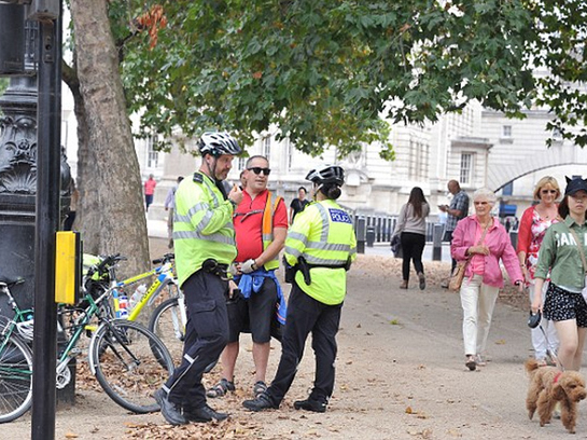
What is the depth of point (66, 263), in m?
5.477
